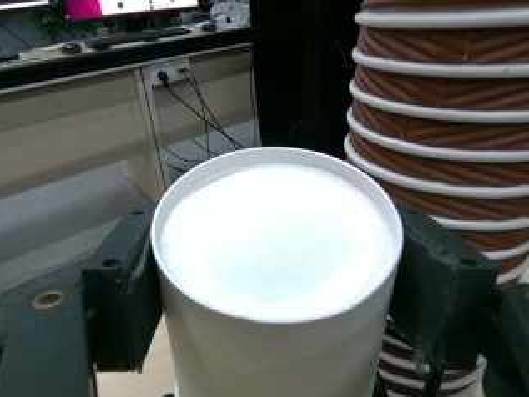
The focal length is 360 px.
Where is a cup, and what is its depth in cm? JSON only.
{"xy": [277, 224], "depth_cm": 8.6}
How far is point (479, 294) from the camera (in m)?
0.070
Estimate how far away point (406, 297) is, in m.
0.085
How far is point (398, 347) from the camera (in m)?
0.174
